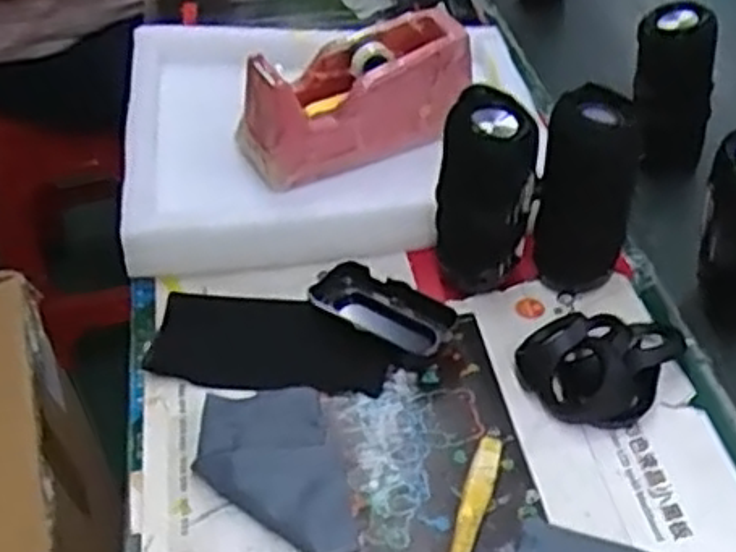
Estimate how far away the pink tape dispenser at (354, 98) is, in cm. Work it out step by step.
Opposite edges: (237, 130), (472, 68)
Physical size ~ 21.1 cm
Size in pixels = sqrt((472 - 237)**2 + (130 - 68)**2) = 243 px
Focal length ~ 900 px
Distance = focal length * physical size / size in pixels = 900 * 21.1 / 243 = 78.1 cm
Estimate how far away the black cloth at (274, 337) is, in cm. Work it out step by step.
Opposite edges: (150, 344), (403, 360)
Physical size ~ 18.3 cm
Size in pixels = sqrt((403 - 150)**2 + (360 - 344)**2) = 254 px
Distance = focal length * physical size / size in pixels = 900 * 18.3 / 254 = 64.8 cm
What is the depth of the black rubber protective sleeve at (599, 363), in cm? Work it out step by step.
Opposite edges: (514, 355), (682, 355)
Physical size ~ 11.5 cm
Size in pixels = 682 - 514 = 168 px
Distance = focal length * physical size / size in pixels = 900 * 11.5 / 168 = 61.6 cm
